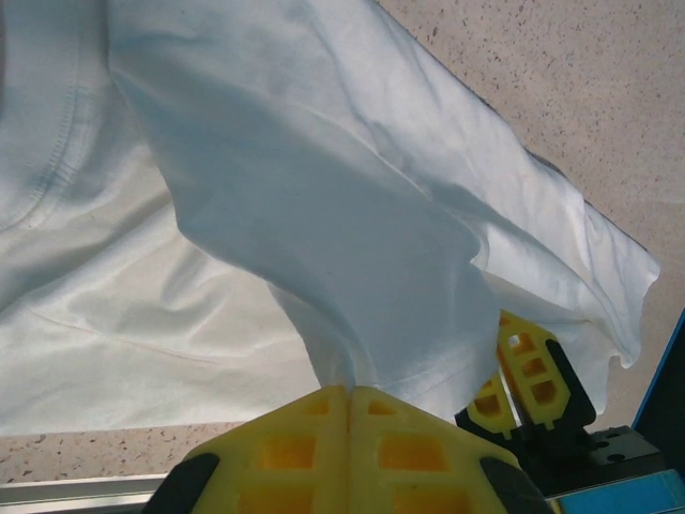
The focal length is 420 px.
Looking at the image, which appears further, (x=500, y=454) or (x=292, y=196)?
(x=292, y=196)

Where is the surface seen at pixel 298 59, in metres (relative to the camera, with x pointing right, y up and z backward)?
(-0.021, 0.093, -0.196)

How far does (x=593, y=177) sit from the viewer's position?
0.41 meters

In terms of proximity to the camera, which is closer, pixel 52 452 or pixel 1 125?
pixel 1 125

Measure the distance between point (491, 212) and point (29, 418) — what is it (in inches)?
11.86

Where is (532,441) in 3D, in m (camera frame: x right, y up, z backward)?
(0.086, -0.083, -0.186)

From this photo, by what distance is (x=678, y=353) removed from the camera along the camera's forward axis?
0.72 m

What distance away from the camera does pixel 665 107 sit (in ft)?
1.48

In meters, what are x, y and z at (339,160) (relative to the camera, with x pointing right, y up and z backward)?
(-0.001, 0.049, -0.213)

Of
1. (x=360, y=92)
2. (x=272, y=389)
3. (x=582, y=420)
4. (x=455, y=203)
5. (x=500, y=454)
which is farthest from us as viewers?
(x=455, y=203)

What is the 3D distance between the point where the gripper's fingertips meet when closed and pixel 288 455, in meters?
0.02

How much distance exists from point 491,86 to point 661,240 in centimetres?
42.2

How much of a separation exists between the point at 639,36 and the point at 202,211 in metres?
0.43

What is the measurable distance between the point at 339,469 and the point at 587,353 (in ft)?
1.77

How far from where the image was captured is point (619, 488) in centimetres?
16.2

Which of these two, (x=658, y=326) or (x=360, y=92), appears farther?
(x=658, y=326)

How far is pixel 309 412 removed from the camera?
0.258 feet

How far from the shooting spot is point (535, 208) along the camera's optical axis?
34.3cm

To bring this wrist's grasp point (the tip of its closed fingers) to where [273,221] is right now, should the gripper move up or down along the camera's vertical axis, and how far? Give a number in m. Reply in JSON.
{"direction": "up", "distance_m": 0.049}

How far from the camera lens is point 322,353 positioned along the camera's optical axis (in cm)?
12.8

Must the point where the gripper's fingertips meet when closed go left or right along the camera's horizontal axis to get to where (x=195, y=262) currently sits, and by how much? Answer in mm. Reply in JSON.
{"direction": "left", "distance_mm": 74}

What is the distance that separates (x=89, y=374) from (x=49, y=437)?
0.110 feet

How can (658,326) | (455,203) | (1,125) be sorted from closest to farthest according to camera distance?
(1,125)
(455,203)
(658,326)

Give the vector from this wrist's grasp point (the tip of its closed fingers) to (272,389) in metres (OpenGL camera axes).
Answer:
(-0.044, -0.047, -0.161)

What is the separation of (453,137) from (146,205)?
0.19m

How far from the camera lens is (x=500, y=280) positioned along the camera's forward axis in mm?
343

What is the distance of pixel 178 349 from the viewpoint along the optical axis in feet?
0.70
